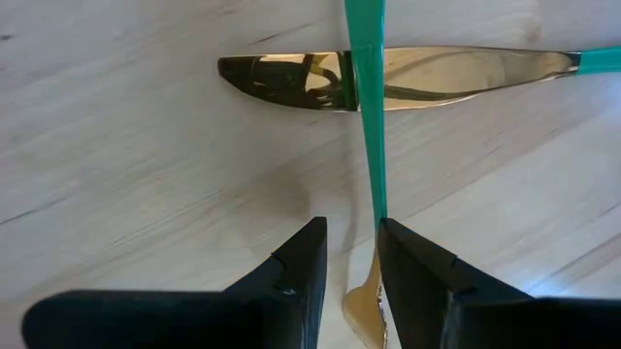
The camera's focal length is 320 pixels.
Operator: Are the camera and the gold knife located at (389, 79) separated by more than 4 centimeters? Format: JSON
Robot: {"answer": true}
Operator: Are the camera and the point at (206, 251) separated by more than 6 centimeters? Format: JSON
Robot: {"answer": true}
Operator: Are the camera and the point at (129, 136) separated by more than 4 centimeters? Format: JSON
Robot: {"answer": true}
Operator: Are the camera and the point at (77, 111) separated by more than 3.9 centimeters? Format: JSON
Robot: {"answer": true}
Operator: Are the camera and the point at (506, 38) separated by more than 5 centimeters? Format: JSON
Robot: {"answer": true}
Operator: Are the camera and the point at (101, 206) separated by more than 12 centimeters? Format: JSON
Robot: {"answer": false}
